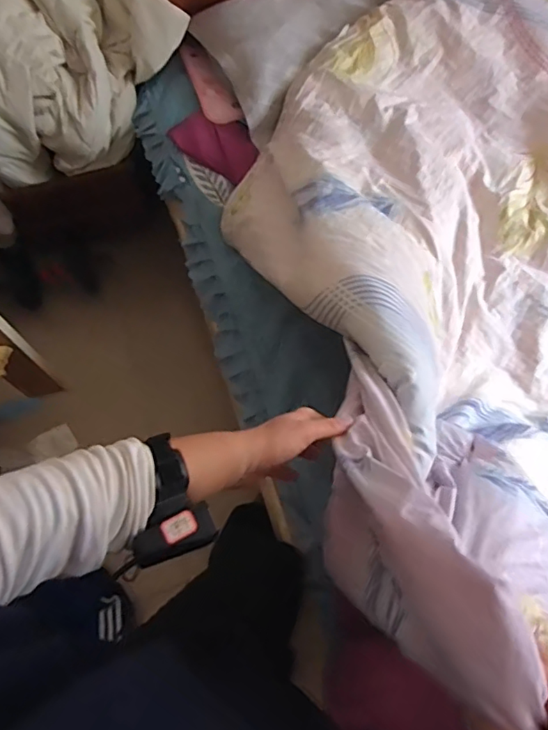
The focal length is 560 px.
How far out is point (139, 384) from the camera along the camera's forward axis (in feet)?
6.01

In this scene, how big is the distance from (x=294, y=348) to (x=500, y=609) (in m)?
0.76

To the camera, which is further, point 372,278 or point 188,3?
point 188,3

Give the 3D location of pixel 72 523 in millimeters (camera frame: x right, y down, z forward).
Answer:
(-155, 119, 442)

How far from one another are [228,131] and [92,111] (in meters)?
0.32

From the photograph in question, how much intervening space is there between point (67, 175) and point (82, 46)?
32.5 centimetres

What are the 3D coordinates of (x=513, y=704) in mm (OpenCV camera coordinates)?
(145, 204, 365)

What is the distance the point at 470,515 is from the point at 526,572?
0.247 feet

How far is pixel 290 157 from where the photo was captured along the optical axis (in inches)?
43.57

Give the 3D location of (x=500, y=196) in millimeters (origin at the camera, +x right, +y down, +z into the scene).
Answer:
(498, -370, 1191)

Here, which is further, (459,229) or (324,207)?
(459,229)

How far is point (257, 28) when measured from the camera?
4.277 feet

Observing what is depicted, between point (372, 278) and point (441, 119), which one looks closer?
point (372, 278)

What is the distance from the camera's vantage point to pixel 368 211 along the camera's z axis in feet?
3.24

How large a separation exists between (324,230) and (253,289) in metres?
0.29

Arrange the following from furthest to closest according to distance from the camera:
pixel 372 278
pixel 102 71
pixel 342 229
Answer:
pixel 102 71, pixel 342 229, pixel 372 278

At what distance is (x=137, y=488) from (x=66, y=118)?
1.07 metres

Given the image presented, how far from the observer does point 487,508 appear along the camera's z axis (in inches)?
23.88

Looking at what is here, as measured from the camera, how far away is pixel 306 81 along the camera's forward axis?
122.2cm

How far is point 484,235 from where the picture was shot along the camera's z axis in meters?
1.18

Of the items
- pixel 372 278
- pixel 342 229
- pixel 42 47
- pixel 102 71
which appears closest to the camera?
pixel 372 278

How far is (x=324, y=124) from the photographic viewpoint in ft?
3.89

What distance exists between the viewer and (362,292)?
2.632 feet
